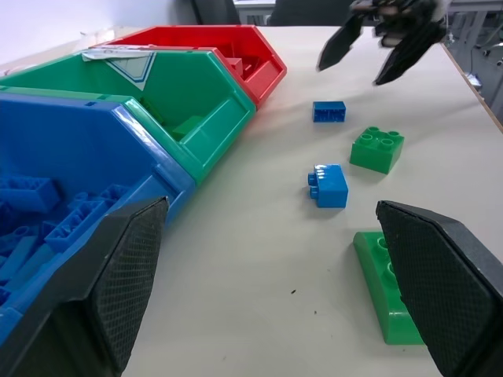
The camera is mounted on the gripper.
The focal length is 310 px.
If something moved straight from the lens to each object at the same pace, which trip, to the green block located at (x=398, y=329) or the small blue brick located at (x=327, y=181), would be slower?
Answer:
the small blue brick
If a flash went off at the camera, which object would its light reach first, the small blue brick located at (x=327, y=181) or the green block located at (x=398, y=329)?
Answer:
the green block
Turning the photo upside down by flipping it top to bottom, on which side would the small blue brick located at (x=327, y=181) appear, right or left?
Answer:
right
To drag the small blue brick located at (x=327, y=181) toward the middle of the image, which side of it do you hold, left or right?
Answer:
left
